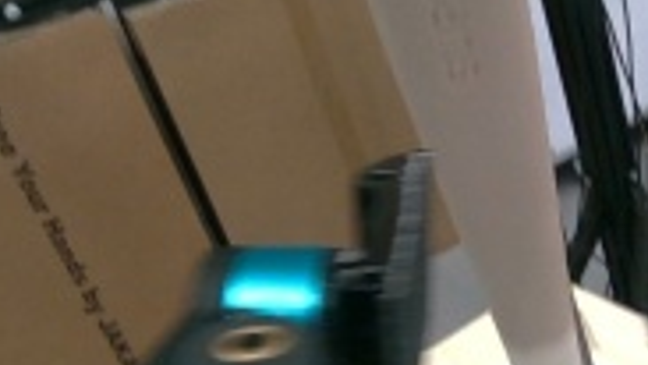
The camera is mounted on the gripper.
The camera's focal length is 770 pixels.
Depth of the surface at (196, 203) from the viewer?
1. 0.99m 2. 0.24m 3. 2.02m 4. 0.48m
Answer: 3. 2.02m
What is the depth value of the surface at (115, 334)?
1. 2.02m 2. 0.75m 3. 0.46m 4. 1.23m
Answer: 1. 2.02m
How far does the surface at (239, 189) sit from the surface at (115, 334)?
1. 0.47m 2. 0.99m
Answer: 1. 0.47m
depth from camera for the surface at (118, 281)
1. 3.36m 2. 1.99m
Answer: 2. 1.99m
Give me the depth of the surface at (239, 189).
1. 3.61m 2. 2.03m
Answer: 2. 2.03m
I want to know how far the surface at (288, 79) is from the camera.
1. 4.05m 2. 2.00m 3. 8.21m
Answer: 2. 2.00m
